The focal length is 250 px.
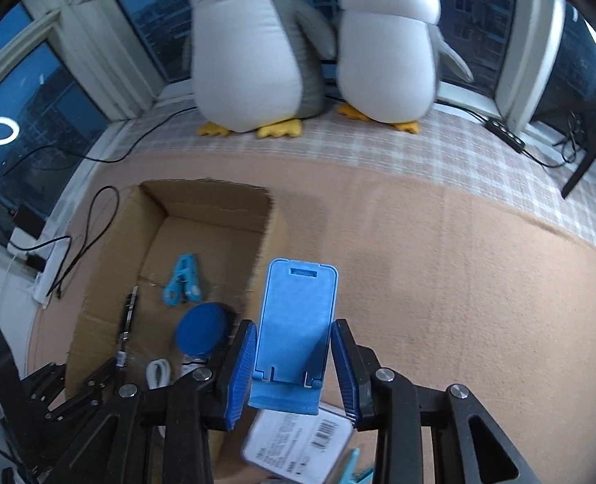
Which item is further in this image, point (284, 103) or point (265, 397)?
point (284, 103)

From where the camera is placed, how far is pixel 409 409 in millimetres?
55

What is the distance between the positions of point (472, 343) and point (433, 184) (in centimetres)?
16.4

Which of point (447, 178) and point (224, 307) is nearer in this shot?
point (224, 307)

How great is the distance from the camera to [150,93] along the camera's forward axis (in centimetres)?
42.4

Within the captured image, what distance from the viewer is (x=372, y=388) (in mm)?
71

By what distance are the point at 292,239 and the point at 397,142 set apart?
177 millimetres

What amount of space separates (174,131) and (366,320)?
0.413 metres

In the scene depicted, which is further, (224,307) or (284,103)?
(284,103)

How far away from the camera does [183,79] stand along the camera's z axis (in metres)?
0.423

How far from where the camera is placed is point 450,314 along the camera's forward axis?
182 mm

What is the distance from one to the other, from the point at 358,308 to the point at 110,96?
2.028ft

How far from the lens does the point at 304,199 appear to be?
0.254m

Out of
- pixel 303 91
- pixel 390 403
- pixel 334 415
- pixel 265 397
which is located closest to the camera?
pixel 390 403

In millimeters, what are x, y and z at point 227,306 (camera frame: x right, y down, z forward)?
(-62, 56, 210)

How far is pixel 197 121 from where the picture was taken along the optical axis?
14.57 inches

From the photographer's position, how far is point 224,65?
232mm

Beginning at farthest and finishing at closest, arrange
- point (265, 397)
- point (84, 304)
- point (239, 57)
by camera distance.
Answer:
1. point (239, 57)
2. point (84, 304)
3. point (265, 397)

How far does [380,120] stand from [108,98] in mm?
548

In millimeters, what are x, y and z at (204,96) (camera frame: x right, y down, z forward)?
(-121, -195, 278)

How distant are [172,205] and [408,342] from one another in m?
0.269

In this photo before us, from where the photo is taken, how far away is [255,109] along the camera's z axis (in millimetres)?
276

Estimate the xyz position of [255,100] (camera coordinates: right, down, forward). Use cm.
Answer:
(-4.9, -17.0, 26.6)
